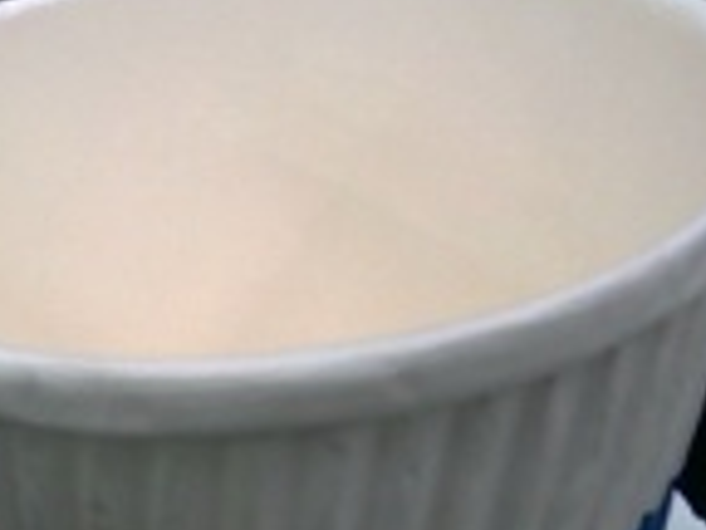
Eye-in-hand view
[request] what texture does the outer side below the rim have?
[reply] ribbed
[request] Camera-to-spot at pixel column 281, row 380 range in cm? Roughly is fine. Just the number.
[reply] 5
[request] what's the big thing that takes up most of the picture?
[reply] it's a round white container, like a cup or ramekin.
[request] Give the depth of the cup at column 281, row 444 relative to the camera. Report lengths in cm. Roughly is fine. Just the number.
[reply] 6
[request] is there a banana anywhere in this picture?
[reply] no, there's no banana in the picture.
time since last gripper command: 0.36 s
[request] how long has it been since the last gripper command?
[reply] 0.36 s
